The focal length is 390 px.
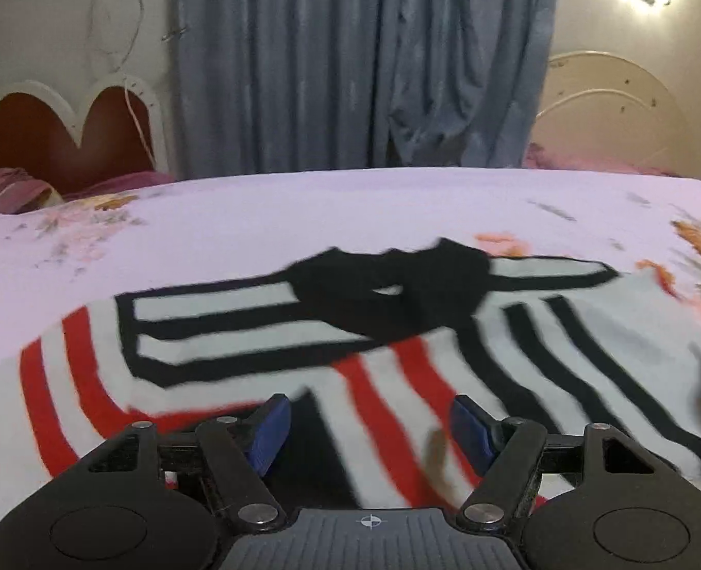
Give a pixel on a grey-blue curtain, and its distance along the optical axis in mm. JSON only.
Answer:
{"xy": [366, 56], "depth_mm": 1228}

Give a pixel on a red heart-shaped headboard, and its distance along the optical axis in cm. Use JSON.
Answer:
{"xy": [62, 139], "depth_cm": 114.0}

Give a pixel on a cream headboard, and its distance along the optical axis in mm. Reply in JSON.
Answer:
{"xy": [614, 113], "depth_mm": 1463}

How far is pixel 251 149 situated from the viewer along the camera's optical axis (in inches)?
52.96

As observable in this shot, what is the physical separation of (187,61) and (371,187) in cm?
115.5

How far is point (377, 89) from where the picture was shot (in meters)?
1.29

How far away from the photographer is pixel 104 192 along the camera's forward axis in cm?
121.4

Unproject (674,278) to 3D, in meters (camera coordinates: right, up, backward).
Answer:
(0.328, 0.013, -0.289)

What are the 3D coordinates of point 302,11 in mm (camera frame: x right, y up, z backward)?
(-179, 958, -1092)

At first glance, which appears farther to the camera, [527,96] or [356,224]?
[527,96]

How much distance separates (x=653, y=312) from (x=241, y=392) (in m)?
0.29

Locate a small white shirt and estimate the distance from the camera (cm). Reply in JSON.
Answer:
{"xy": [371, 345], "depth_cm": 21.3}

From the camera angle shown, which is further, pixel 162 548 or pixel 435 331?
pixel 435 331

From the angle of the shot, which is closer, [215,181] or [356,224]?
[356,224]

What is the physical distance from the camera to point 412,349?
20.4cm

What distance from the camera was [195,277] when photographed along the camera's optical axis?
0.27 metres

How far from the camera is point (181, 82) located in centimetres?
115.0

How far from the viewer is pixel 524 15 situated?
1121 mm

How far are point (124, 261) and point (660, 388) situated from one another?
0.41 m

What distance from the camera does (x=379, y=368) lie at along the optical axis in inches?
7.65

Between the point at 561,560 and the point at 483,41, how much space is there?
1491 mm
